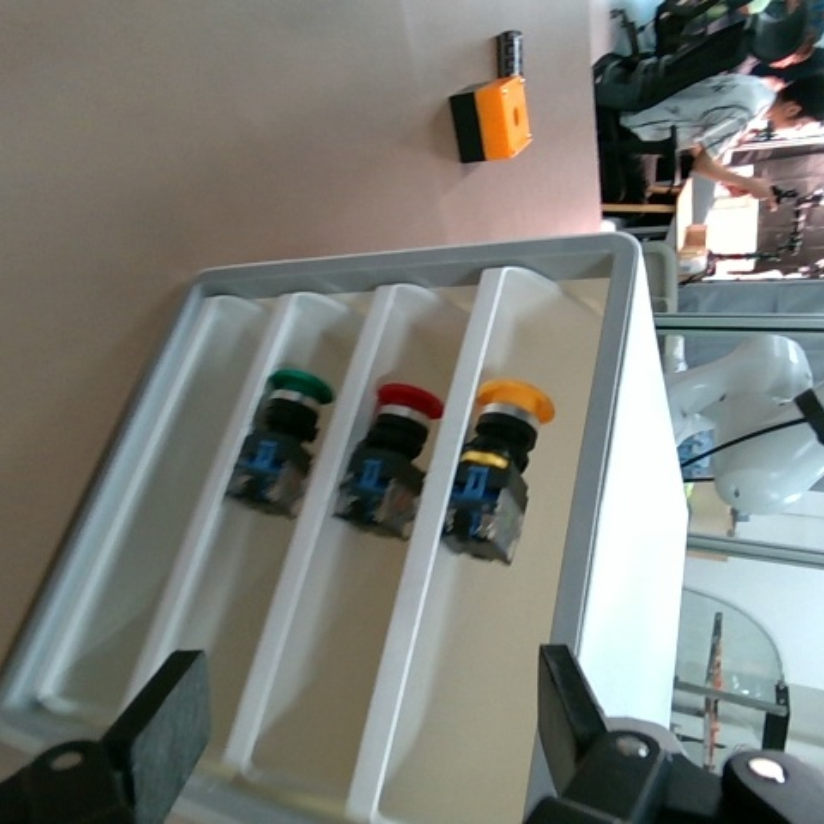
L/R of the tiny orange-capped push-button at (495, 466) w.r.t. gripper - right
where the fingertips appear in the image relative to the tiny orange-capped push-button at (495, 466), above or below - below
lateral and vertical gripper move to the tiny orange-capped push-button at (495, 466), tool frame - 4 cm right, 3 cm up
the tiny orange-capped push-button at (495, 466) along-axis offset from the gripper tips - 13 cm
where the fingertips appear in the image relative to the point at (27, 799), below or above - above
